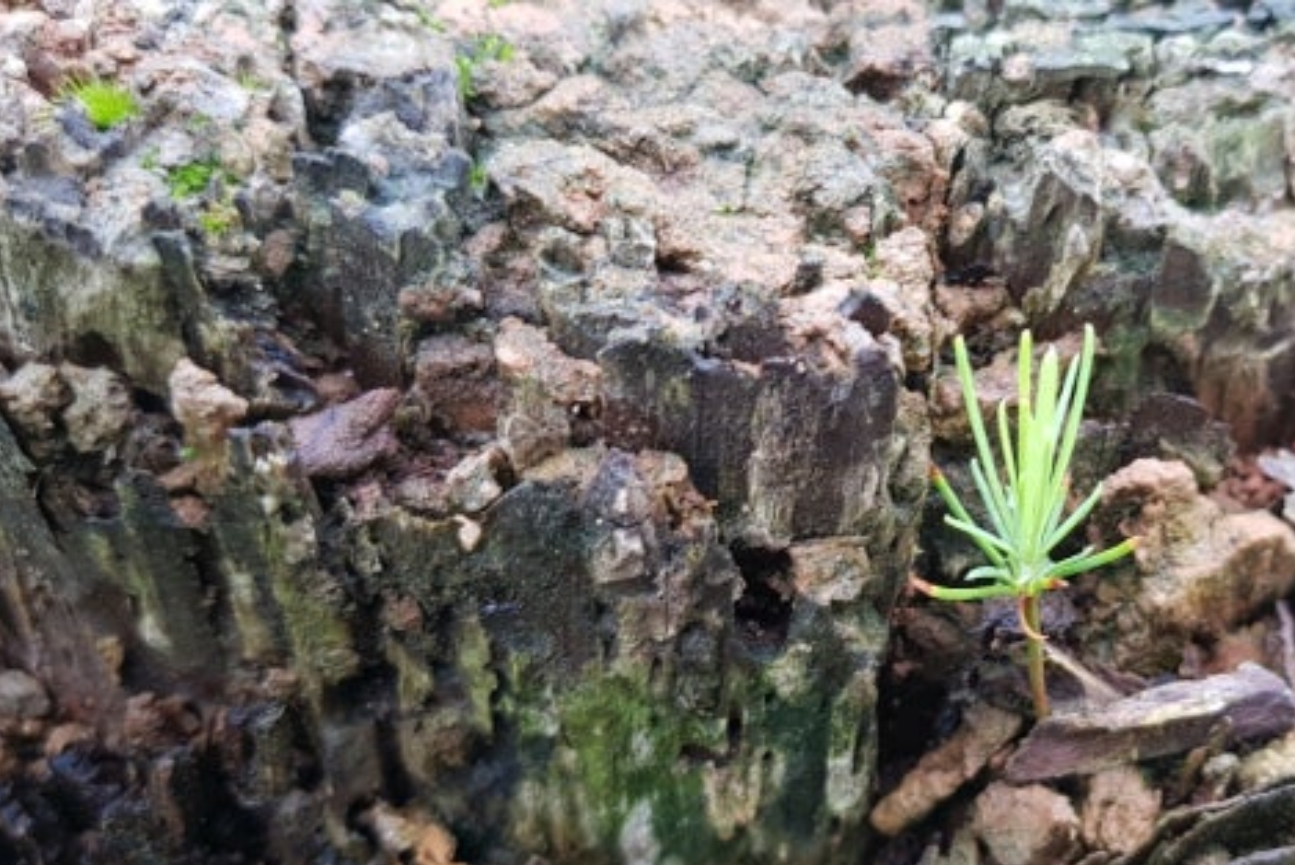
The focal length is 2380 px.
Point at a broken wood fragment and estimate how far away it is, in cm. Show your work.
Position in the image: (1158, 725)
Opposite edges: (1009, 761), (1293, 692)
Size in pixels = sqrt((1293 - 1009)^2 + (761 - 692)^2) = 292 px
Actual size ≈ 3.4 cm
Depth = focal length * actual size / size in pixels = 2380 * 3.4 / 292 = 27.7 cm
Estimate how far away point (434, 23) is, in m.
0.284
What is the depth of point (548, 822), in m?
0.272
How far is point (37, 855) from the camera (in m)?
0.269
